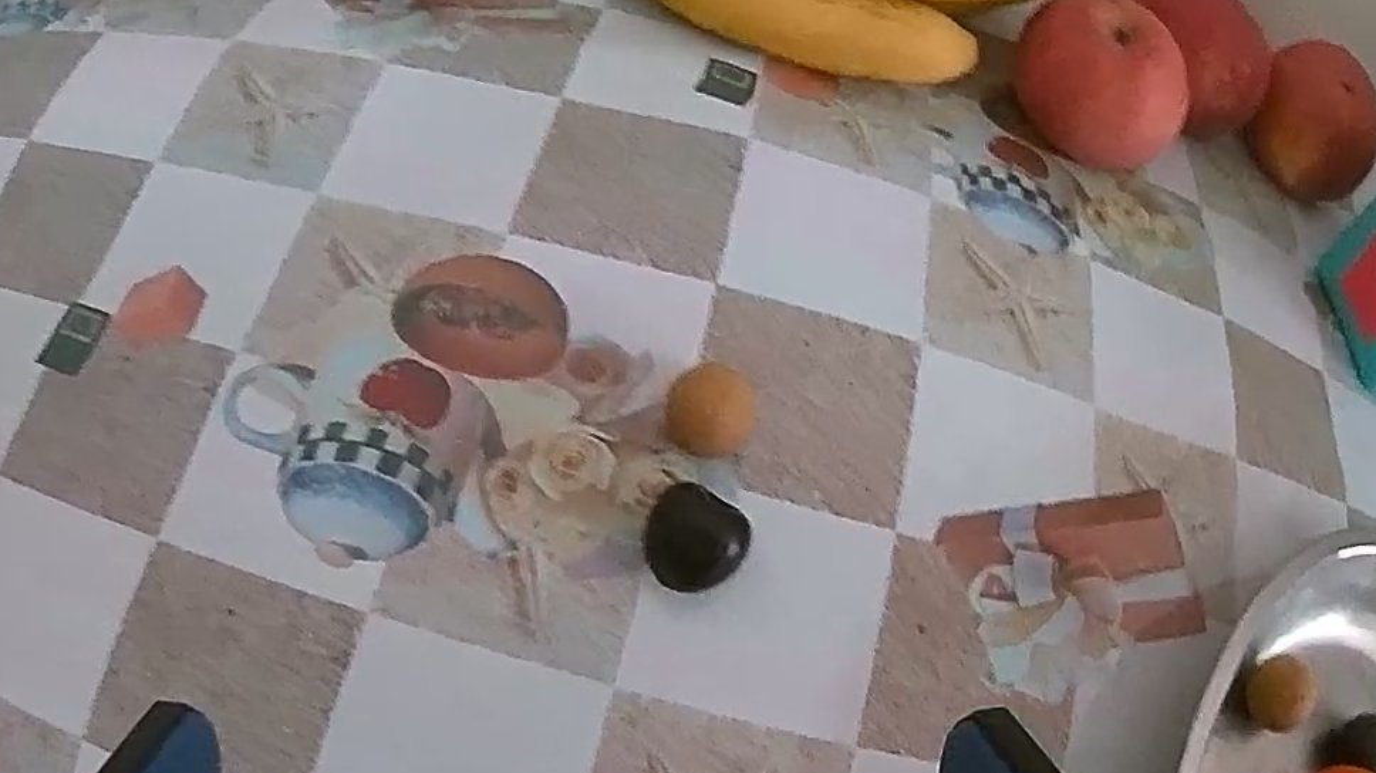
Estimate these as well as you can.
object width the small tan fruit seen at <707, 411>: 1.0 inches.
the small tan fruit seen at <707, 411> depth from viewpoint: 9.0 inches.
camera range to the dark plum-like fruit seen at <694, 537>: 8.5 inches.
